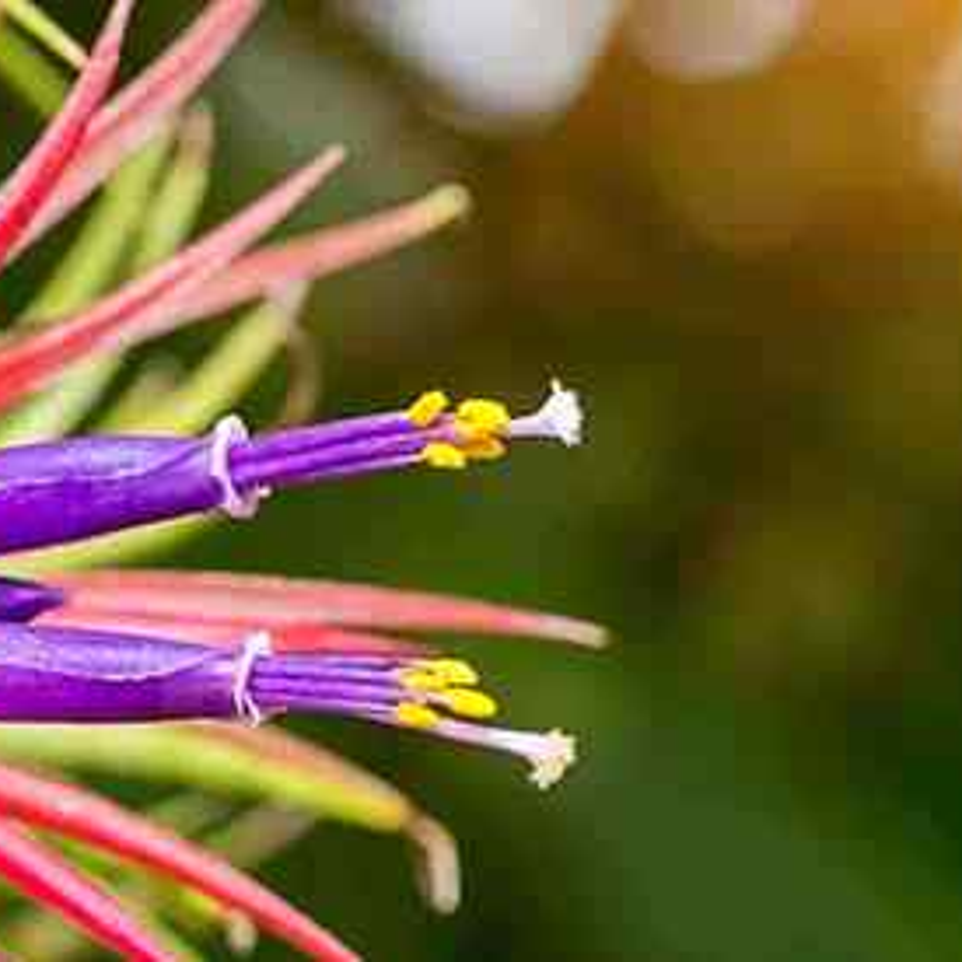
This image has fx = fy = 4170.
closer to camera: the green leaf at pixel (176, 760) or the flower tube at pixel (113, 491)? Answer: Going with the flower tube.
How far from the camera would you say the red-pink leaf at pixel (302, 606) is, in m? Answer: That's 0.255 metres.
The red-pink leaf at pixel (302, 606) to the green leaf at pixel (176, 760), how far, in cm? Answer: The distance is about 3.6 centimetres.
